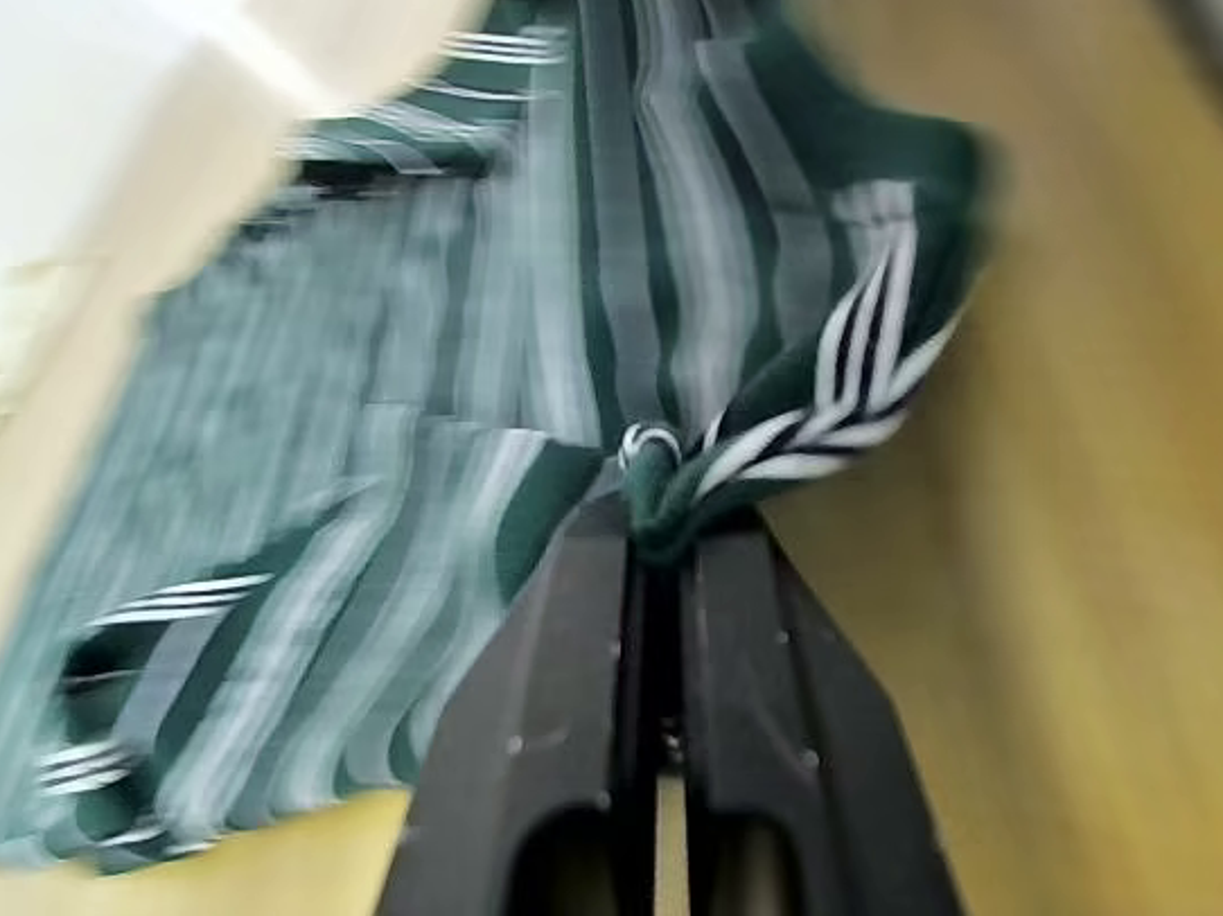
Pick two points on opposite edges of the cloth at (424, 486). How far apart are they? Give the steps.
Physical span ≈ 31.2 cm
Opposite edges: (102, 870), (799, 39)
Apparent span = √((799 - 102)² + (870 - 39)²) = 1085 px
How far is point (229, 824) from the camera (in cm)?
17.7
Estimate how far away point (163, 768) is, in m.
0.190
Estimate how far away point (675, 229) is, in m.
0.173
